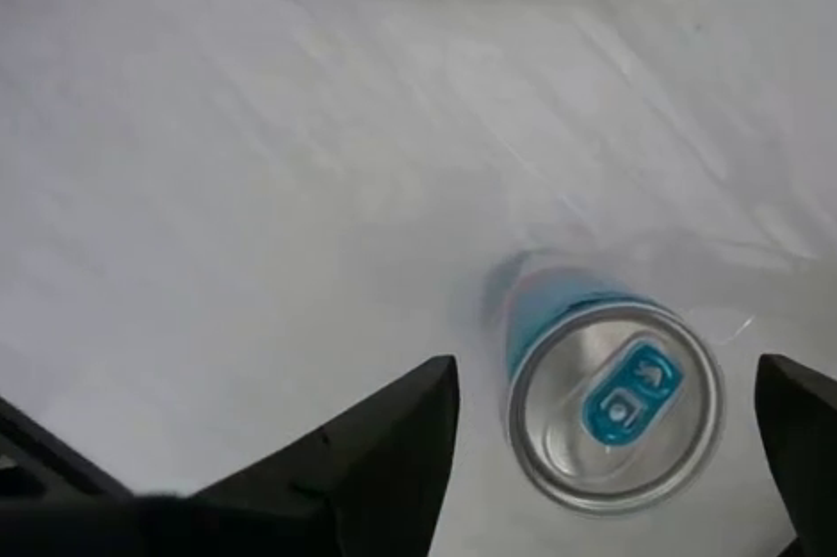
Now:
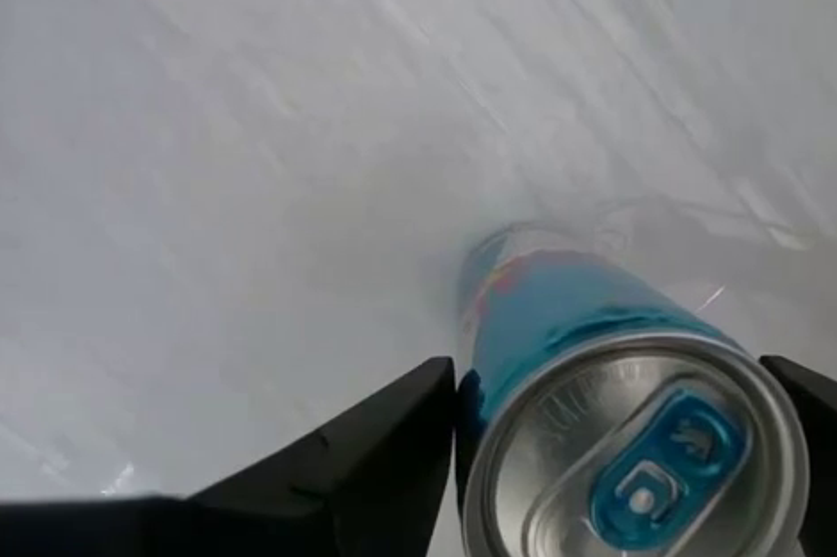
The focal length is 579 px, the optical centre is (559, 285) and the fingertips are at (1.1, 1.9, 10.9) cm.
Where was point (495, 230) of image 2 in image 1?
[518, 255]
